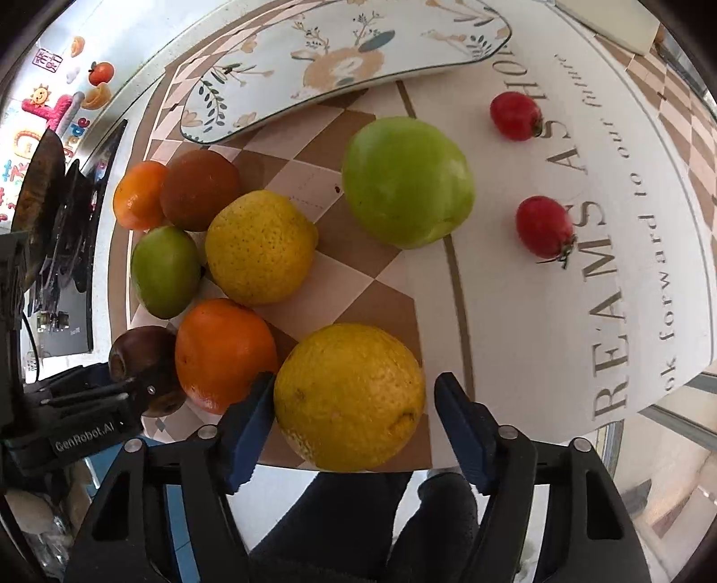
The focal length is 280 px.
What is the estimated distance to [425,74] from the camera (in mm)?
123

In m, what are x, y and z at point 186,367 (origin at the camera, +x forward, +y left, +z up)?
(0.107, 0.078, -0.029)

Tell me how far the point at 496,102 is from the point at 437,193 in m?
0.085

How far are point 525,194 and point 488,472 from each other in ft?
0.396

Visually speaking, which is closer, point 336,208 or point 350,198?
point 350,198

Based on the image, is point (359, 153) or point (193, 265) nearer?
point (359, 153)

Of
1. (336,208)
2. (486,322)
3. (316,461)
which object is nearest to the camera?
(316,461)

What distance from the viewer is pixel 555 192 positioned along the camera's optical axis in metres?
0.104

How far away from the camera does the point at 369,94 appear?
0.445 feet

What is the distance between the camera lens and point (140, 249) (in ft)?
0.402

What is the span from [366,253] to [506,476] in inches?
4.27

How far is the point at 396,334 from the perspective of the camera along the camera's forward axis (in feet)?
0.406

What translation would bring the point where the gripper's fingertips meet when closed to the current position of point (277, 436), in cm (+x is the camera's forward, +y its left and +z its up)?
(1.2, 4.6, -3.9)

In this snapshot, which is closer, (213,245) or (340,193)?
(213,245)

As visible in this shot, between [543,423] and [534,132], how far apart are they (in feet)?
0.473

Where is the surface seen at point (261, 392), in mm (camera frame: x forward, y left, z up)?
(94, 35, -32)

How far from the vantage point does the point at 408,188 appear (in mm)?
85

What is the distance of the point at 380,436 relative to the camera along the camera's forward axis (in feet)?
0.272

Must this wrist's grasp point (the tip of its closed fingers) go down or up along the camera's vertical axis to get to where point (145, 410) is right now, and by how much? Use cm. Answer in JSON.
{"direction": "down", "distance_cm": 1.9}

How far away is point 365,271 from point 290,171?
7.9 centimetres

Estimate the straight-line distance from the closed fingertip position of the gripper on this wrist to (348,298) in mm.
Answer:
40

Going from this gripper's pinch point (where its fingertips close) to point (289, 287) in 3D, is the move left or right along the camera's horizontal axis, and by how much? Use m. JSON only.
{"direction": "left", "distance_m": 0.030}

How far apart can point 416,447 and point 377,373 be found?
5.9cm

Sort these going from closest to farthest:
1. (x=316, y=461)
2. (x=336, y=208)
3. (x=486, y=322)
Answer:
(x=316, y=461) < (x=486, y=322) < (x=336, y=208)

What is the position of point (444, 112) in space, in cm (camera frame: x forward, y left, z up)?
(12.3, -5.0, 10.8)

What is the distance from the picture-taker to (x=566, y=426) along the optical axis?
9.5cm

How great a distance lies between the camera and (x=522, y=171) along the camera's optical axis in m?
0.110
